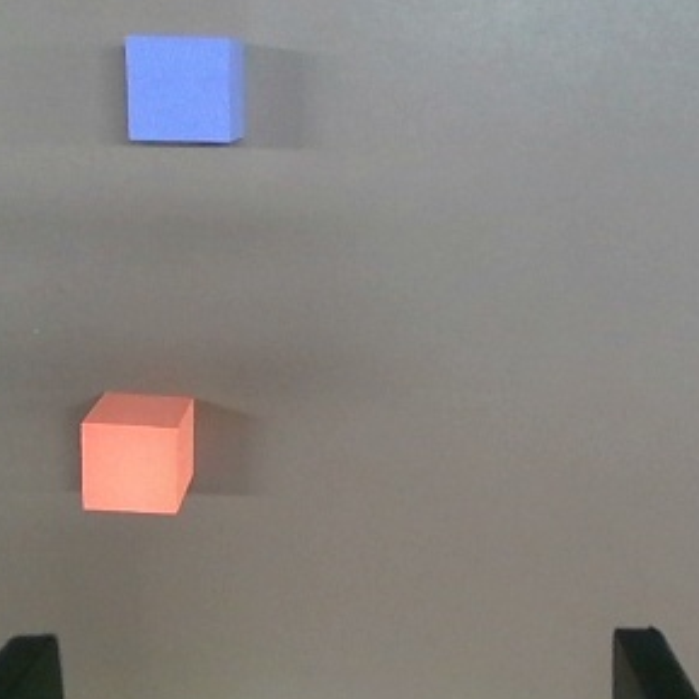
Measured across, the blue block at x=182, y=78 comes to 66 millimetres.
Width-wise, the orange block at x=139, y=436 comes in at 69 millimetres.
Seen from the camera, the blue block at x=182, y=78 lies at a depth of 545 millimetres.
